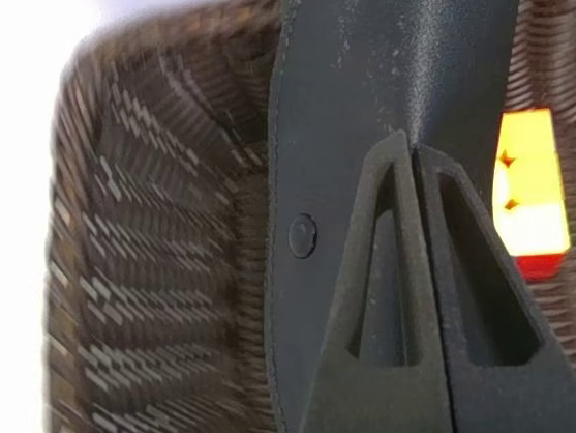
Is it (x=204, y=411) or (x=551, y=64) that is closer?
(x=551, y=64)

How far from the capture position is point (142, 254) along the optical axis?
27.6cm

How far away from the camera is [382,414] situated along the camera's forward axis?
7.1cm

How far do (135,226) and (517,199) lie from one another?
149 mm

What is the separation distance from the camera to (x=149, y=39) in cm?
26.2

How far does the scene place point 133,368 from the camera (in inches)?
10.19

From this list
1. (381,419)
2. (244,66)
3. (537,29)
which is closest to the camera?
(381,419)

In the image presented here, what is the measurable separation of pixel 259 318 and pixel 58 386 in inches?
4.15

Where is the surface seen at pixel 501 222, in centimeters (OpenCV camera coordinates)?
(7.6, 0.2, 23.0)

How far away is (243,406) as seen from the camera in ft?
0.997

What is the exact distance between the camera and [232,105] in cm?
29.2

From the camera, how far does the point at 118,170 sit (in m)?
0.270

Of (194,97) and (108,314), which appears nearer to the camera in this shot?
(108,314)

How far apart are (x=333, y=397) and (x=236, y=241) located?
0.845 ft

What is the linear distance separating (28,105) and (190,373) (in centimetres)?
16.2

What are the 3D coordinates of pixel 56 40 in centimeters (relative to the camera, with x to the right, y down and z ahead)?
(-9.9, -7.6, 29.8)

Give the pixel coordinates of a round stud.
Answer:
(303,235)

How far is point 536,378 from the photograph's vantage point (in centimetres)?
7.3
